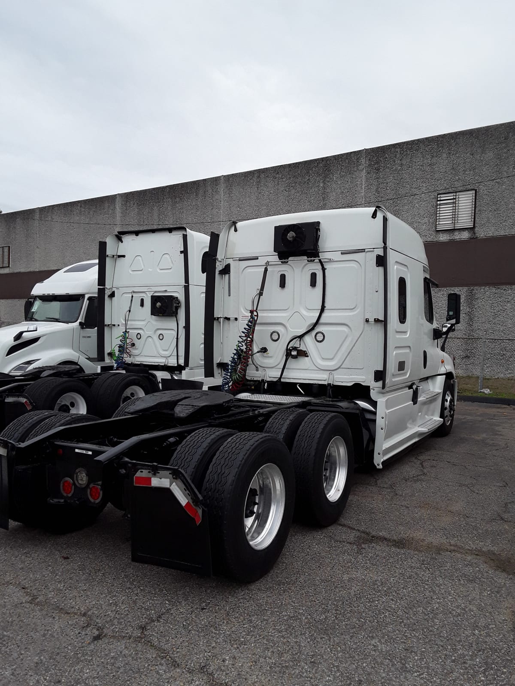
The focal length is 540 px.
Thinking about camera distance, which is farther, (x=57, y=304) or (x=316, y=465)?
(x=57, y=304)

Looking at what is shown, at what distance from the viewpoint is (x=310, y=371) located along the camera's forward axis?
19.9 feet

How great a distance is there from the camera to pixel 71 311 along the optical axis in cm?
1017

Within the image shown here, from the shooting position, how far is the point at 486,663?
269 centimetres

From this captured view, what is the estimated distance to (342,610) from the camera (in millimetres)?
3182

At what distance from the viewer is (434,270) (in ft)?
50.8

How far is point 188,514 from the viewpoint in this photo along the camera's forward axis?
9.93 feet

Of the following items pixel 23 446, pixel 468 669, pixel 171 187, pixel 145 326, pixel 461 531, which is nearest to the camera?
pixel 468 669

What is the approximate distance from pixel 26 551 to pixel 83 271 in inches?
300

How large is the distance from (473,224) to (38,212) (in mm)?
19044

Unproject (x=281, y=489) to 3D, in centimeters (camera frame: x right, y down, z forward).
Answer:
(17, 105, 385)

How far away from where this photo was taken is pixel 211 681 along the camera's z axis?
253 centimetres

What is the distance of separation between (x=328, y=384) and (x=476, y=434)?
419 cm

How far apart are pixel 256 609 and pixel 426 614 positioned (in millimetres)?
997

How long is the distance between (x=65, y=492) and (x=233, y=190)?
52.4ft

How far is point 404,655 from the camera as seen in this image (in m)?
2.74

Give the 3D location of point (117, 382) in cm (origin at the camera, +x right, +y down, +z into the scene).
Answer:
(-205, 58, 784)

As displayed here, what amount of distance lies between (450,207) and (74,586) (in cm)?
1461

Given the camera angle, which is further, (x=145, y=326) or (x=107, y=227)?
(x=107, y=227)

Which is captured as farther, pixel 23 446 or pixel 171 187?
pixel 171 187

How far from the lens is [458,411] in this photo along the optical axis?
11633 millimetres

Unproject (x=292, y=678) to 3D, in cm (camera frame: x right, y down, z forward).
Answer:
(17, 160, 256)

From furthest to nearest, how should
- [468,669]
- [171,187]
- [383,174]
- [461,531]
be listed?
[171,187] → [383,174] → [461,531] → [468,669]
